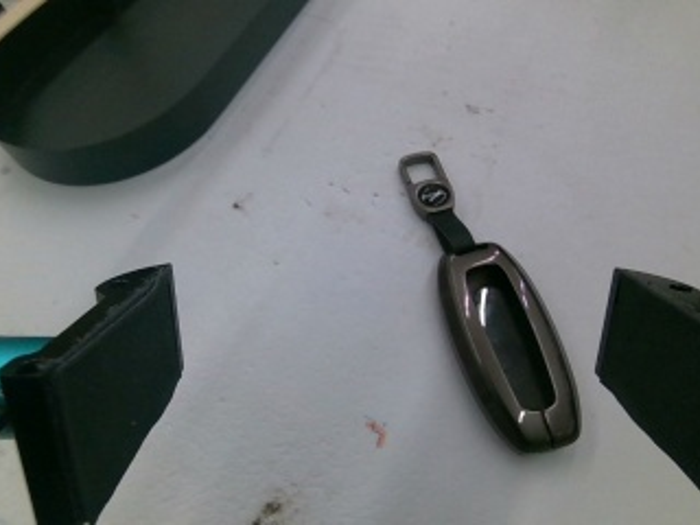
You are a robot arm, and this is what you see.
**Question:** Is the separation between point x=20, y=250 and the camera under 45 centimetres? True or false?
**Answer:** True.

**Question:** Is the separation between point x=47, y=101 and the camera under 40 centimetres? True or false?
**Answer:** True.

**Question:** Is the separation between point x=311, y=311 and the camera under 9 centimetres? True or false?
**Answer:** False.

**Question:** Is the separation between point x=633, y=27 and the camera under 10 centimetres? True or false?
**Answer:** False.

**Question:** Is the separation between point x=572, y=110 and the camera under 50 centimetres? True or false?
**Answer:** True.

